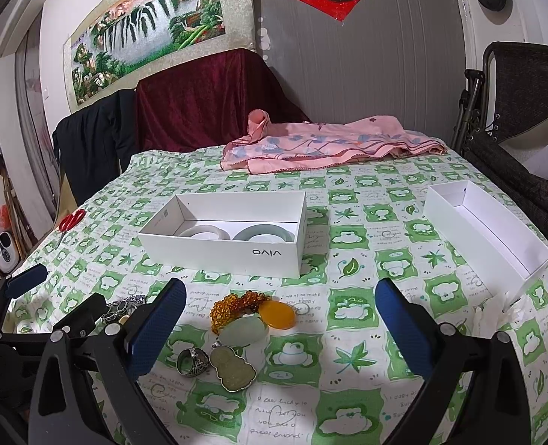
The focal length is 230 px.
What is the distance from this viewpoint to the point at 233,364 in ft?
0.49

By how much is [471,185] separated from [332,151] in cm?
28.0

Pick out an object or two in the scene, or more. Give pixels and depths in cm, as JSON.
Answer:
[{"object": "pendants", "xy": [241, 331], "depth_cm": 17.6}]

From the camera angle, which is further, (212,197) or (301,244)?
(212,197)

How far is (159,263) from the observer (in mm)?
257

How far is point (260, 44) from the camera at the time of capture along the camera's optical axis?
632 millimetres

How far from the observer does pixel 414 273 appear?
19.3cm

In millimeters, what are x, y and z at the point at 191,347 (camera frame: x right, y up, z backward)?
(-70, -104, -164)

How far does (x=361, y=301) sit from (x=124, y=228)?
371mm

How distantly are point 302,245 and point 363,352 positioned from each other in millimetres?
123

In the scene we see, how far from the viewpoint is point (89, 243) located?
1.019 ft

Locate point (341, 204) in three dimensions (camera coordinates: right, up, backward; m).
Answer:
(0.095, 0.025, -0.314)

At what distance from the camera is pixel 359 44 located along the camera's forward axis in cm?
56.5

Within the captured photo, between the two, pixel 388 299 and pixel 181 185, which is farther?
pixel 181 185

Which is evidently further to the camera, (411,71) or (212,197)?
(411,71)

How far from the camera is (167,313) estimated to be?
0.280 feet

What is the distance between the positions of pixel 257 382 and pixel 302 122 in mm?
750

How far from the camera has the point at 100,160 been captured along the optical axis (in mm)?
774
